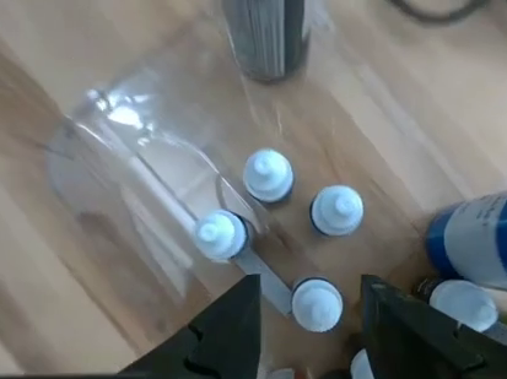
Relative to the line the gripper points along, is the small food coloring bottles at pixel (316, 304) at most 8.6 mm off?
[A] No
[B] Yes
[A]

If the camera-carrying gripper advances 10 mm, do the fingertips travel past the point even with the small food coloring bottles at pixel (316, 304)?
[A] Yes
[B] No
[B]

